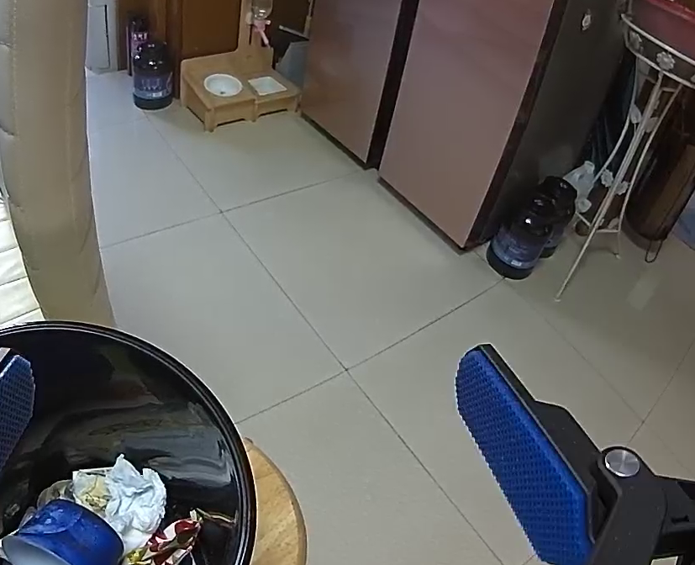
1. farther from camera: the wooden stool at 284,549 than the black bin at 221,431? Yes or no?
Yes
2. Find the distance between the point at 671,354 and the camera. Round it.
Around 1.4 m
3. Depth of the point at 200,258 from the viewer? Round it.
Around 1.3 m
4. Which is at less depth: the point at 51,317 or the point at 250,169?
The point at 51,317
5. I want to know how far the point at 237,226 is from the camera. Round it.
Around 1.4 m
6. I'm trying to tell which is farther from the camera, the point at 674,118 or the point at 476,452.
The point at 674,118
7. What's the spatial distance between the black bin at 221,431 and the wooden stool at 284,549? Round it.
Around 0.3 m
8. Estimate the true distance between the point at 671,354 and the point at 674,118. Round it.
Around 0.7 m
